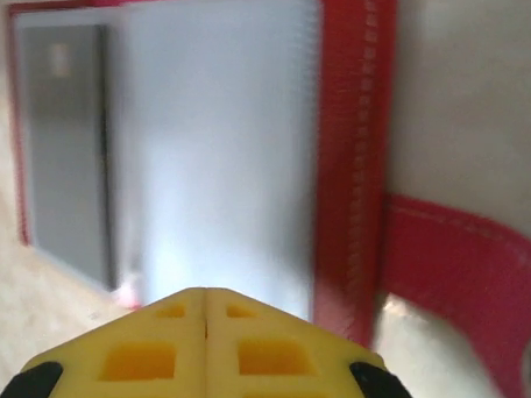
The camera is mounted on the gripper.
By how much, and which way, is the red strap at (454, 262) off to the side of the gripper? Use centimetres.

Right by 4.5 centimetres

